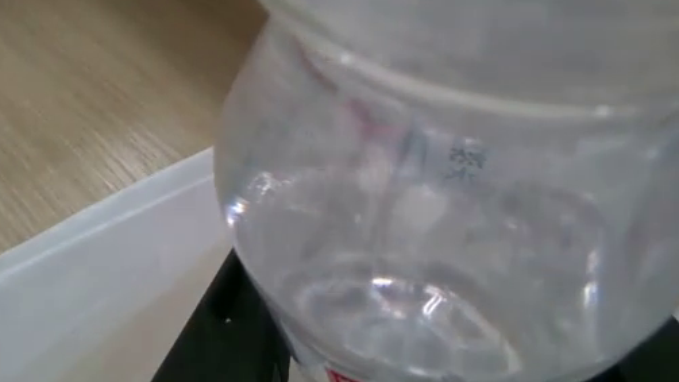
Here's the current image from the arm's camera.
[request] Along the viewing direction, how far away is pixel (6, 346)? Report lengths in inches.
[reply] 7.7 inches
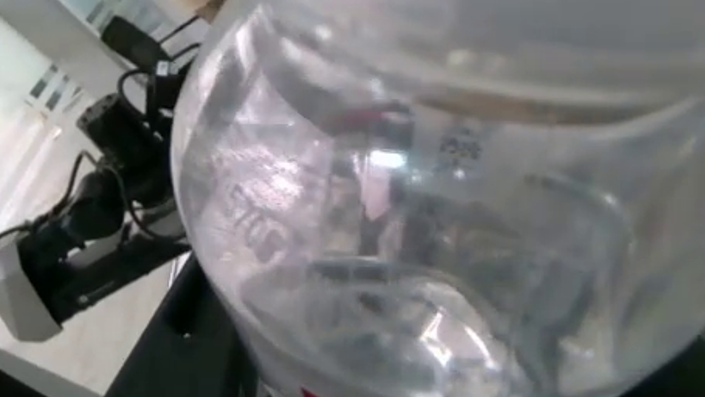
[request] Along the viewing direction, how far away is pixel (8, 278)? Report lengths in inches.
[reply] 18.7 inches
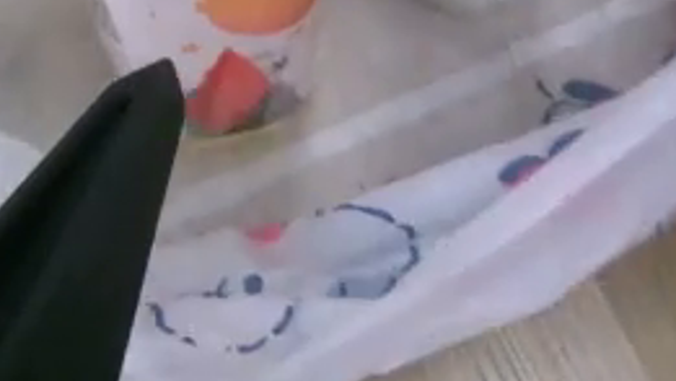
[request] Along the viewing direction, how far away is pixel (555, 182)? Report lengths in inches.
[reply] 8.4 inches
